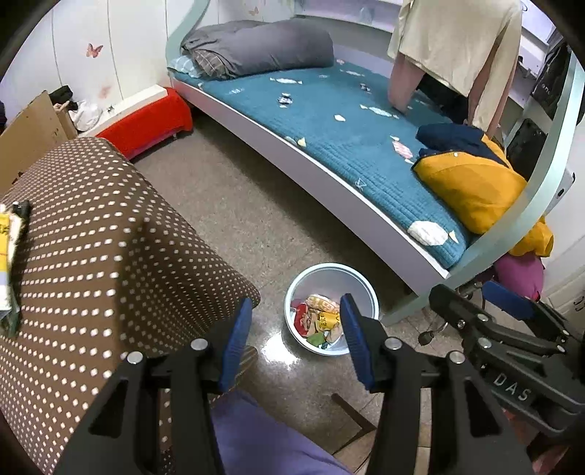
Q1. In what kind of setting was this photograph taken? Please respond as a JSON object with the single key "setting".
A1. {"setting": "indoor living space"}

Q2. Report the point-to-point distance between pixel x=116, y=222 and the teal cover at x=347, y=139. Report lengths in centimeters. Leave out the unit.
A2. 68.0

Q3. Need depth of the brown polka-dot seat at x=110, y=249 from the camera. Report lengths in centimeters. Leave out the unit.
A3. 10.9

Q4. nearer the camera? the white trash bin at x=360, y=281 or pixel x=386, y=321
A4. white trash bin at x=360, y=281

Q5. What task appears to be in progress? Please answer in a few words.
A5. Possibly handling the waste bin.

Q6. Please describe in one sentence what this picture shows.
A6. The picture shows black gripper parts in the foreground of a room, with a round white bin containing colourful items on a grey floor between a brown surface with pale dots and a bed-like seat with a teal patterned cover.

